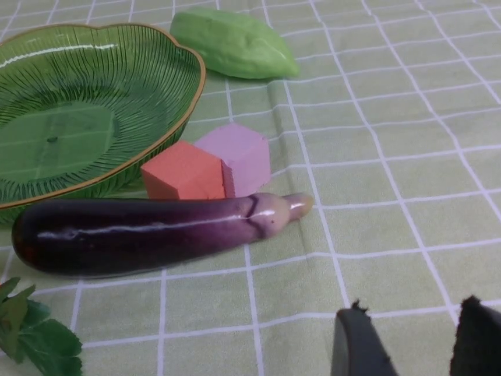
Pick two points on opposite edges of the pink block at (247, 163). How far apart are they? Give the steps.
True span ≈ 4.7 cm
Opposite edges: (218, 127), (264, 184)
Span in pixels = √((264 − 218)² + (184 − 127)²) = 73 px
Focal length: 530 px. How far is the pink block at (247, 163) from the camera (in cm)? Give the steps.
Depth = focal length × true span ÷ span in pixels = 530 × 4.7 ÷ 73 = 34.1 cm
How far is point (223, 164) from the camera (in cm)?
31.3
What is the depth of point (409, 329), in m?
0.251
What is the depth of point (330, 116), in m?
0.387
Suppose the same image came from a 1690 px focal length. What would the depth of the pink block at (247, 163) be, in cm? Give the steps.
Depth = focal length × true span ÷ span in pixels = 1690 × 4.7 ÷ 73 = 108.8 cm
